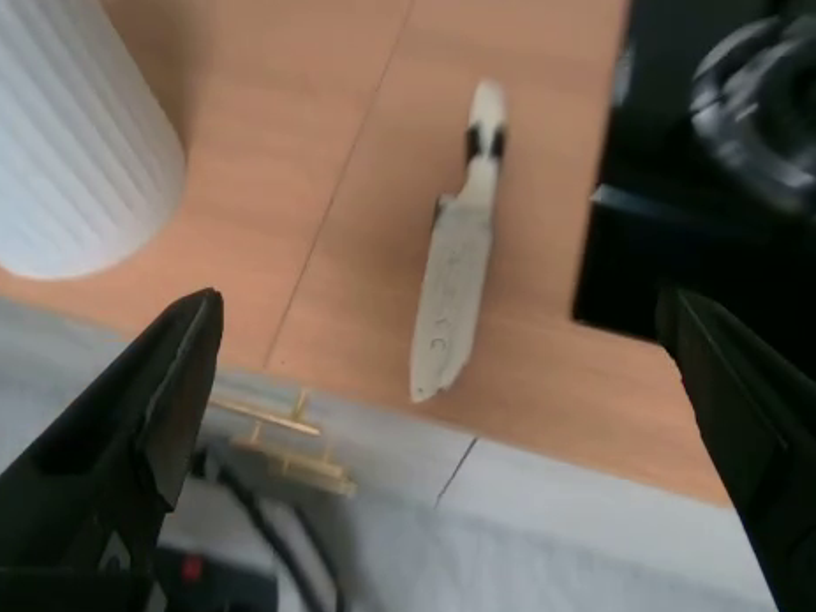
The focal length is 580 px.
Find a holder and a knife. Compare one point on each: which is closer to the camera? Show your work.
Holder: pixel (16, 150), depth ≈ 30.9 cm
Knife: pixel (453, 290), depth ≈ 38.0 cm
Depths: 30.9 < 38.0
Closer to the camera: holder
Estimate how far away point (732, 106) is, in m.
0.446
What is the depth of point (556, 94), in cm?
45.4
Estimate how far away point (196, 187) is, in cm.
42.4
